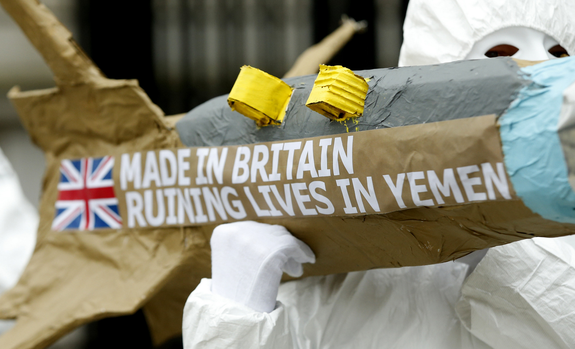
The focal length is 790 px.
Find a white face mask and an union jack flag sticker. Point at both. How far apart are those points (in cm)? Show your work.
White face mask: at (517, 45), depth ≈ 112.3 cm
Union jack flag sticker: at (86, 196), depth ≈ 120.7 cm
Gap across the image ≈ 66.7 cm
Depth gap = 120.7 - 112.3 = 8.4 cm
Distance = √(gap across the image² + depth gap²) = √(66.7² + 8.4²) = 67.2 cm
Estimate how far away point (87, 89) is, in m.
1.194
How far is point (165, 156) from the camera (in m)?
1.128
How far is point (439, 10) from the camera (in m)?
1.194
